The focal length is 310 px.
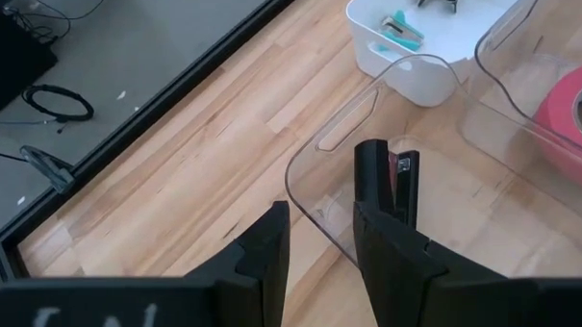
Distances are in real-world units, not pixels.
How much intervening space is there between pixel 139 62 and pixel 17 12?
1196 mm

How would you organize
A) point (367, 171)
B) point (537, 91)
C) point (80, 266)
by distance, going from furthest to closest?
point (80, 266)
point (537, 91)
point (367, 171)

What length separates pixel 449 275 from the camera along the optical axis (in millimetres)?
58

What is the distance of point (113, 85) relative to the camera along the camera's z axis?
1.873 metres

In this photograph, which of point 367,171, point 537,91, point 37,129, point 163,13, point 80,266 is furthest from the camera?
point 163,13

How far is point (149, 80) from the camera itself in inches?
71.81

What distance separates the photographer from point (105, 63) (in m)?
1.997

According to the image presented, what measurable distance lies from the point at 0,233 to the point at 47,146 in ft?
5.521

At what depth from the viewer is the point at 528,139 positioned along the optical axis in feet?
1.035

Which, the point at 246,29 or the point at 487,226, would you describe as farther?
the point at 246,29

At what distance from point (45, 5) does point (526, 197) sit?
3.314 metres

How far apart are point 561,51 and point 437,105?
0.155 metres

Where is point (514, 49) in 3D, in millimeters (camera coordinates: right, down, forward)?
(265, -136, 363)

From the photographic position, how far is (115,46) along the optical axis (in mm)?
2056

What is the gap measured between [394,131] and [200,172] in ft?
0.781

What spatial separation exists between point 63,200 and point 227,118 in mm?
241

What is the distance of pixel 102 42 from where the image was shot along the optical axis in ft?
6.929

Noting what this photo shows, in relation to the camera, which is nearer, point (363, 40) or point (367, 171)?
point (367, 171)

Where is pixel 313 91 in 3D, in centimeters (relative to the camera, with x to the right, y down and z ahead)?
(2.9, -9.3, 40.4)

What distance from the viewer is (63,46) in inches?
86.33

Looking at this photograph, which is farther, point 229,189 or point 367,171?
point 229,189

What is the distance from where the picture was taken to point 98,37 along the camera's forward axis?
2.154m

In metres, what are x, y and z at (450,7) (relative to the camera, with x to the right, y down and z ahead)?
(0.210, -0.206, 0.404)
